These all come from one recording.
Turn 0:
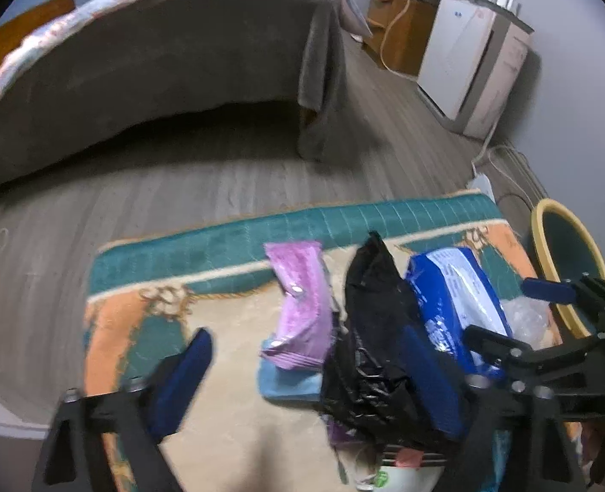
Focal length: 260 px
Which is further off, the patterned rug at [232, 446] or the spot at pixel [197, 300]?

spot at pixel [197, 300]

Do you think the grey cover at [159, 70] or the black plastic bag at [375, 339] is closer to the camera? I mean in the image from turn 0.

black plastic bag

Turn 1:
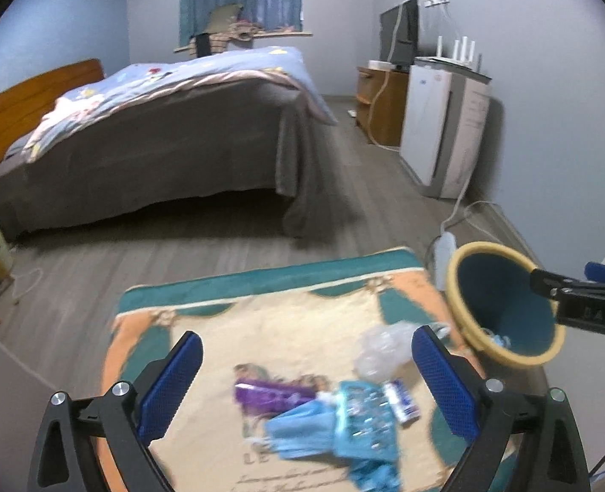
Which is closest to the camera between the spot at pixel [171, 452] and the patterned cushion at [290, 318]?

spot at pixel [171, 452]

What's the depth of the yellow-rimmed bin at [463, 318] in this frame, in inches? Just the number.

11.7

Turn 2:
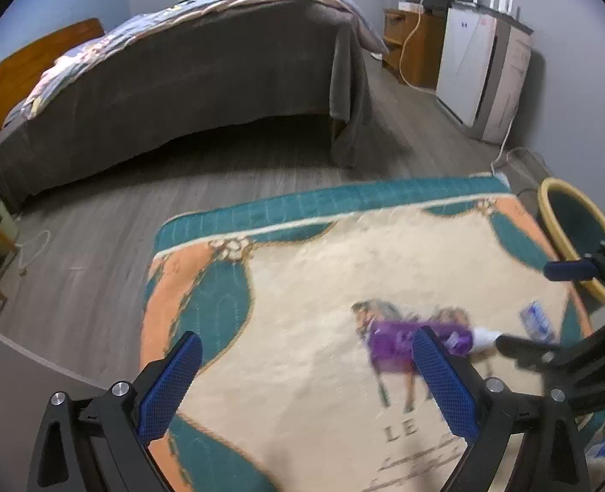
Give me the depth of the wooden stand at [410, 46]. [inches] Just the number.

42.3

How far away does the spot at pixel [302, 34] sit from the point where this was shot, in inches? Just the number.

19.2

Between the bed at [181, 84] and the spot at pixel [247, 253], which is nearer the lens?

spot at pixel [247, 253]

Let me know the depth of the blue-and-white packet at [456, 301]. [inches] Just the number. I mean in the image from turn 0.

6.5

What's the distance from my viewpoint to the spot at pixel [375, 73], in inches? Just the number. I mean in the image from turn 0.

45.0

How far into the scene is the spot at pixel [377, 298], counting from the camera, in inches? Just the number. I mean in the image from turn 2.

9.2

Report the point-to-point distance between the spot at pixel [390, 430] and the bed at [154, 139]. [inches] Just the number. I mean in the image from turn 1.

35.8

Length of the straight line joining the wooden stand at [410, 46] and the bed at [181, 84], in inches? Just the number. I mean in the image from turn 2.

50.2

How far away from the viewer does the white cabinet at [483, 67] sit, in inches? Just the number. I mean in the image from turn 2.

25.0

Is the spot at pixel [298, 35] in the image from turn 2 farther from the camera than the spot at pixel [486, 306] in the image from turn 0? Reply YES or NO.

YES

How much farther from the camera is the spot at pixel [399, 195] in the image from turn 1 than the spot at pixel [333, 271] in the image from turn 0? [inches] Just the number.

32.6

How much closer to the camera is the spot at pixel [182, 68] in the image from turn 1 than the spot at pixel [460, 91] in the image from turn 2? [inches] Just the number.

4.6

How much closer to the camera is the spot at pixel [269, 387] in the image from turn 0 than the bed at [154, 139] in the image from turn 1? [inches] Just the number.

20.7

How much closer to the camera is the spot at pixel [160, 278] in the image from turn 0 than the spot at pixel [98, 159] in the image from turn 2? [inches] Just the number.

20.5

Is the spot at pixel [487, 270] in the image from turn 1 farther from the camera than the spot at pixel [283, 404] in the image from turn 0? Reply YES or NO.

YES

